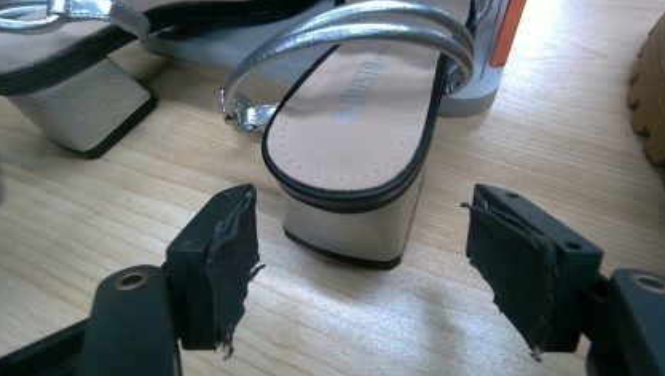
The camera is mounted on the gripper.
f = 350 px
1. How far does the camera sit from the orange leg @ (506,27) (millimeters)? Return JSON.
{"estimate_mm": 173}
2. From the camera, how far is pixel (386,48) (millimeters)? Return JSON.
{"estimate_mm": 139}
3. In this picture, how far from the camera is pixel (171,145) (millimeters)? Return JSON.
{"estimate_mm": 182}
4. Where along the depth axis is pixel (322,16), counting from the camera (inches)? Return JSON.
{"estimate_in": 3.9}
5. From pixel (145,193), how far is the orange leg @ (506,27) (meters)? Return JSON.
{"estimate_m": 0.196}
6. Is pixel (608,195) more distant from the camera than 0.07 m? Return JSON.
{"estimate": true}
